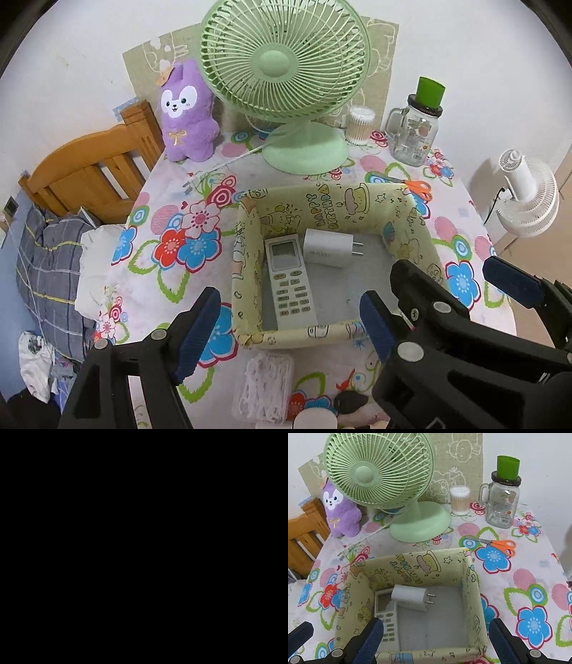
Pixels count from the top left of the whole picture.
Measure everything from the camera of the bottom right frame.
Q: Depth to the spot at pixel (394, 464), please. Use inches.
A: About 8.7 in.
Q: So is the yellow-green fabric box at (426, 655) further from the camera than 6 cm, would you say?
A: Yep.
